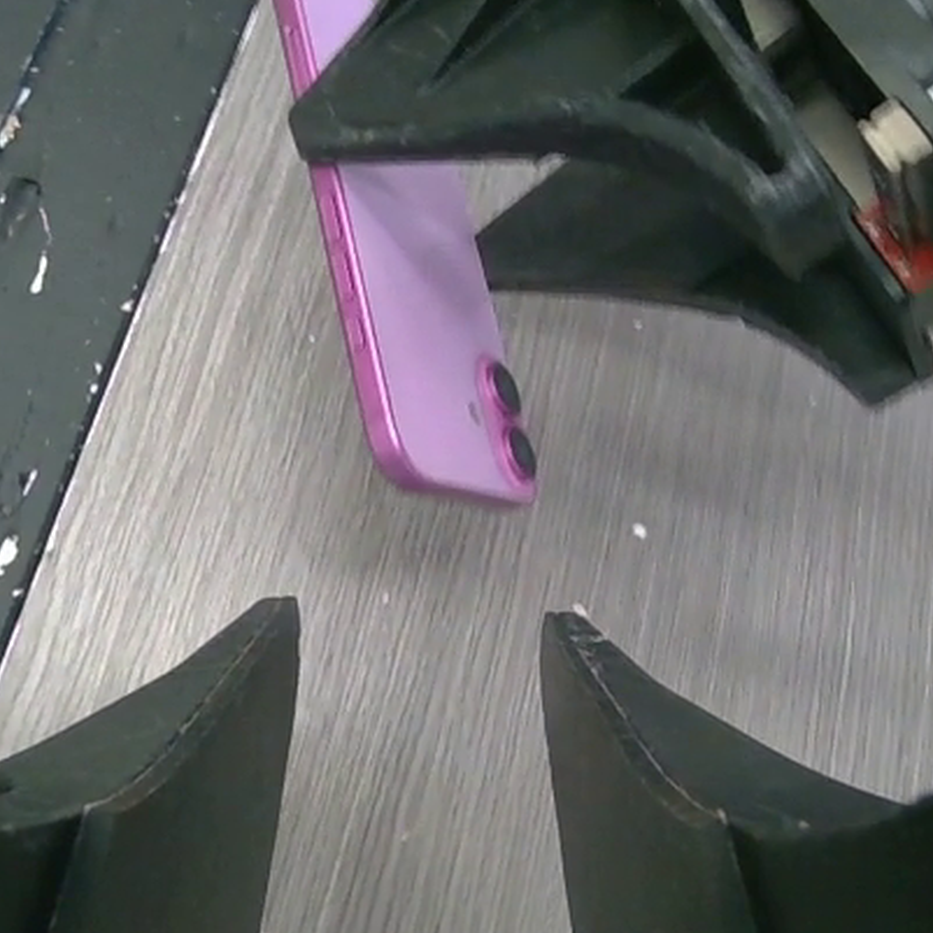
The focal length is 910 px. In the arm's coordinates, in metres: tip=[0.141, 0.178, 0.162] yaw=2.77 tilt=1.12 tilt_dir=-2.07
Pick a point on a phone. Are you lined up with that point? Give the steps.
Phone: pixel (417, 319)
Where the gripper would land if it went straight down: (299, 686)
Offset right in the picture ≈ 0.011 m
Offset up in the picture ≈ 0.077 m
Picture right, in the arm's axes = (cos(yaw), sin(yaw)) = (cos(2.77), sin(2.77)) = (-0.932, 0.363)
Picture up, in the arm's axes = (-sin(yaw), cos(yaw)) = (-0.363, -0.932)
Move = offset right · picture right + offset up · picture up = 0.011 · (-0.932, 0.363) + 0.077 · (-0.363, -0.932) = (-0.038, -0.068) m
Target = tip + move = (0.141, 0.178) + (-0.038, -0.068) = (0.103, 0.110) m
Distance to move = √((-0.038)² + (-0.068)²) = 0.078 m
Lined up (within 0.02 m)? 0.078 ≥ 0.02, so no
